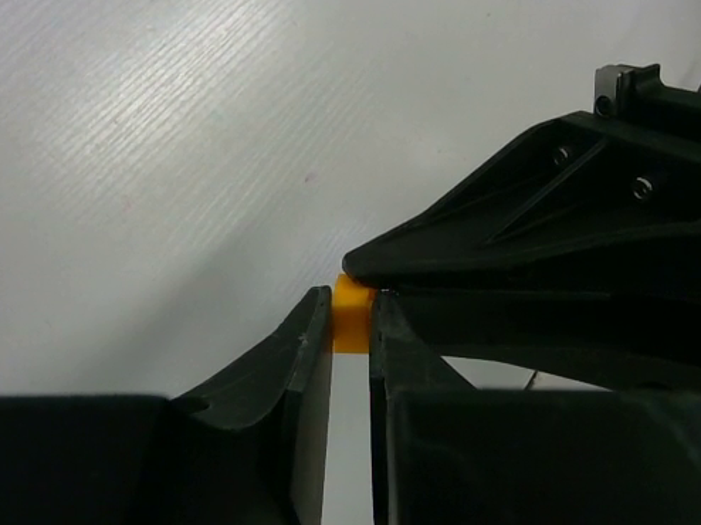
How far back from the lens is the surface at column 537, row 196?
About 14.2 cm
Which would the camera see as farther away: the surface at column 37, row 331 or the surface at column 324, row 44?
The surface at column 324, row 44
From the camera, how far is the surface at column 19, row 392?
About 28.4 cm
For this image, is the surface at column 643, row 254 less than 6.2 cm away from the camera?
No
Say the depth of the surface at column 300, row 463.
About 9.1 cm
